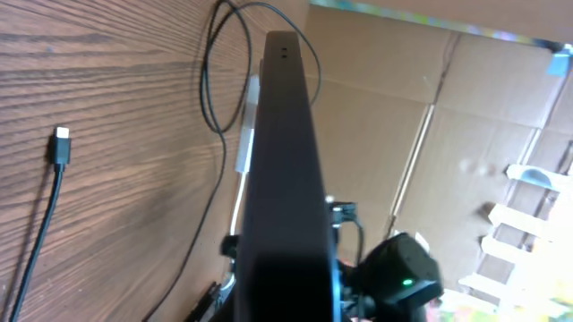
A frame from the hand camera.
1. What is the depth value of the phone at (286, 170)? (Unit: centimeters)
6.6 cm
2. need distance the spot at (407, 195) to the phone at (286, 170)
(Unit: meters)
0.969 m
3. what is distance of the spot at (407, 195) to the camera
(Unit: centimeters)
94.4 cm
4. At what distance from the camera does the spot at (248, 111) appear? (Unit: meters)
0.585 m
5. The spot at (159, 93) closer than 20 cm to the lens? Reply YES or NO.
NO
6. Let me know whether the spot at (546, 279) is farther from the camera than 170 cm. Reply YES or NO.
NO
